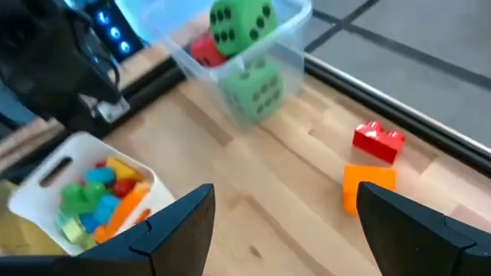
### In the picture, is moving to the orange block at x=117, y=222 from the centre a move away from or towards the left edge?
towards

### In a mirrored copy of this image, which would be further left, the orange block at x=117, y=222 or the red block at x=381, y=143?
the red block

